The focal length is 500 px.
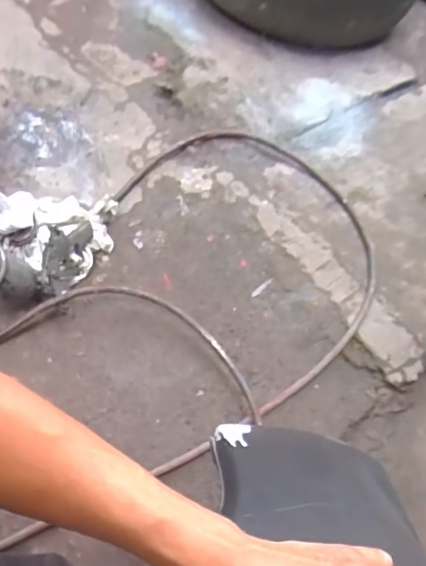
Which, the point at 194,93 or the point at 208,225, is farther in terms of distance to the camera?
the point at 194,93

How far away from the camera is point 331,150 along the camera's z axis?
3.970 ft

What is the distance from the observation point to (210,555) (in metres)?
0.268

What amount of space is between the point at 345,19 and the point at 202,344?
2.898 feet

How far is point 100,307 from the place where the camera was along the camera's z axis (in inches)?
34.38

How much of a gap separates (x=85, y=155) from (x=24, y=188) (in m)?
0.152

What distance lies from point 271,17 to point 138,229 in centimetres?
64.6

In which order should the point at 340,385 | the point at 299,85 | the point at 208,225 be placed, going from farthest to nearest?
the point at 299,85 → the point at 208,225 → the point at 340,385

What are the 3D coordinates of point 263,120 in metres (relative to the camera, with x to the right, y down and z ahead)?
(0.092, -0.327, 1.200)

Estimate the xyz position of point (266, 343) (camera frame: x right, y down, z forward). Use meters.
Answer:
(0.090, 0.114, 0.922)

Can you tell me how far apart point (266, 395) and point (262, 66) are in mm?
788

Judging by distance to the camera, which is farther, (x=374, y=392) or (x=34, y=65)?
(x=34, y=65)

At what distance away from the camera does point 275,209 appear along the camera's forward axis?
3.524 feet

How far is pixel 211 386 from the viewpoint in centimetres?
84.4

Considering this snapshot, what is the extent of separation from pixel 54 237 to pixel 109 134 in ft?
1.232

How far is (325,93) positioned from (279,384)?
73.6cm

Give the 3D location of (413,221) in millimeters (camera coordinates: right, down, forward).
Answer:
(382, -104, 1126)

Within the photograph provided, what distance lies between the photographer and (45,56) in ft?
3.866

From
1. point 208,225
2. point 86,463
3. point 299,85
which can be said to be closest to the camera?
point 86,463

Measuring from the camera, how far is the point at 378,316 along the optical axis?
0.984 meters

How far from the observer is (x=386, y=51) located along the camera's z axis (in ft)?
4.825

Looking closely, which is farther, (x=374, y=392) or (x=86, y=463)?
(x=374, y=392)

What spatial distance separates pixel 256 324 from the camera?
936mm
